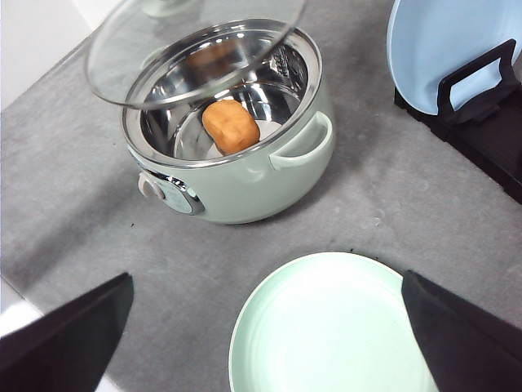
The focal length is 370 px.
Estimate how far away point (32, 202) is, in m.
0.593
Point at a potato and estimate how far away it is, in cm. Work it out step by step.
Pixel: (229, 122)
Edge pixels: (212, 137), (249, 113)
Apparent size = sqrt((249 - 212)^2 + (137 - 113)^2) = 44 px
Actual size ≈ 5.3 cm
Depth = focal length * actual size / apparent size = 370 * 5.3 / 44 = 44.6 cm
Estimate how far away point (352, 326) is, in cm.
36.6
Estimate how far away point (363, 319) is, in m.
0.367
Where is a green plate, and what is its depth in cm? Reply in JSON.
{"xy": [323, 326], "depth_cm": 37.3}
